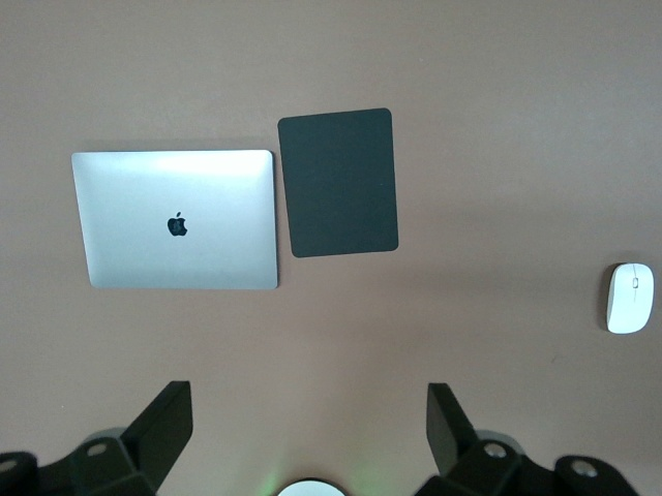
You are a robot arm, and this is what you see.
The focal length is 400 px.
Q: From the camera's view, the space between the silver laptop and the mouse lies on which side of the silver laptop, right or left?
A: Right.
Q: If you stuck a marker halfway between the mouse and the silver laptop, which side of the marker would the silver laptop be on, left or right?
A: Left.
